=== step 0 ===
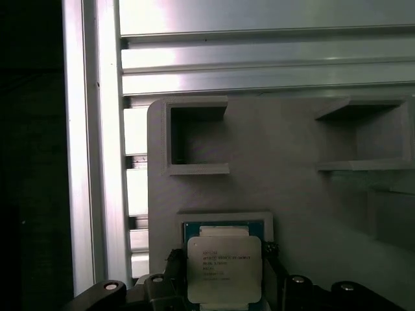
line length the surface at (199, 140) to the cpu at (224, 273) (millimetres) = 80
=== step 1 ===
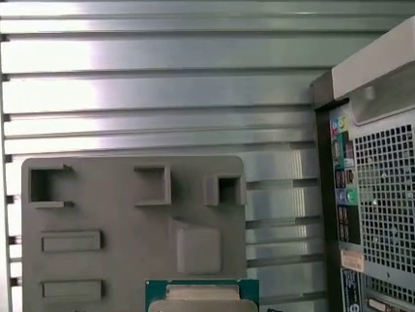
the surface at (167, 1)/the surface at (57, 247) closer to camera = surface at (57, 247)
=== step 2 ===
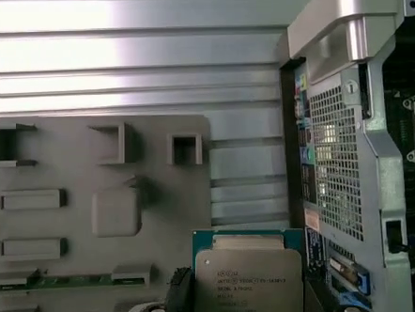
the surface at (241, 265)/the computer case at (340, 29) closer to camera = surface at (241, 265)
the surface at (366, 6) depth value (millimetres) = 220
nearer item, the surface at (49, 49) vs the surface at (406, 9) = surface at (406, 9)
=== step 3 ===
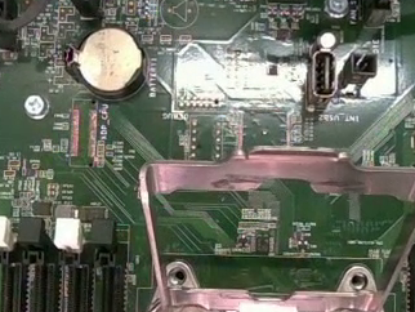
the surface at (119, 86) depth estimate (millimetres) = 164
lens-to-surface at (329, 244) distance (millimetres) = 157
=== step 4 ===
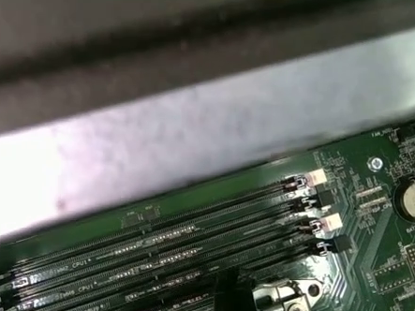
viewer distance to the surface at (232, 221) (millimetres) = 174
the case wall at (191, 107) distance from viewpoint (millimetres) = 27
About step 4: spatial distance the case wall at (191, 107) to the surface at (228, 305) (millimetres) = 99
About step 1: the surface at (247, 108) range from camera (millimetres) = 407
